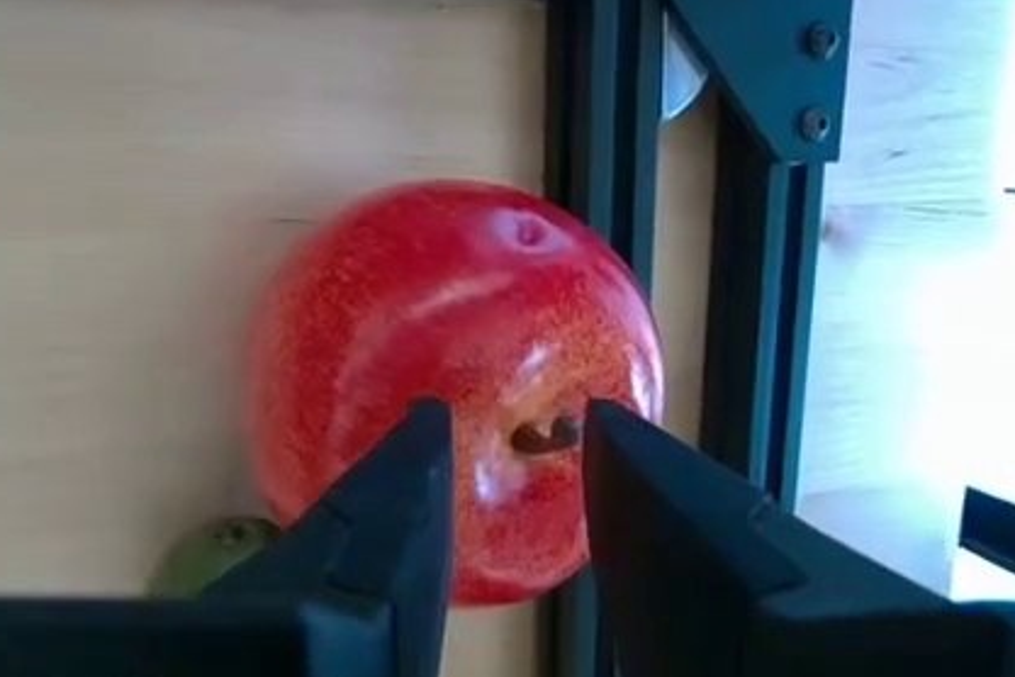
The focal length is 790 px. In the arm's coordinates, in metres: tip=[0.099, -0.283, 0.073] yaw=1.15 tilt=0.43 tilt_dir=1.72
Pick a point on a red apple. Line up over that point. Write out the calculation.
Red apple: pixel (461, 373)
Going straight down, the gripper lands at: (460, 418)
Gap right in the picture ≈ 0.000 m
Gap up in the picture ≈ 0.007 m
Picture right, in the arm's axes = (cos(yaw), sin(yaw)) = (cos(1.15), sin(1.15)) = (0.408, 0.913)
Picture up, in the arm's axes = (-sin(yaw), cos(yaw)) = (-0.913, 0.408)
Move = gap right × picture right + gap up × picture up = 0.000 × (0.408, 0.913) + 0.007 × (-0.913, 0.408) = (-0.006, 0.003) m
Goal = tip + move = (0.099, -0.283) + (-0.006, 0.003) = (0.093, -0.280) m
Distance to move = √((-0.006)² + 0.003²) = 0.007 m
Already lined up (within 0.02 m)? 0.007 < 0.02, so yes
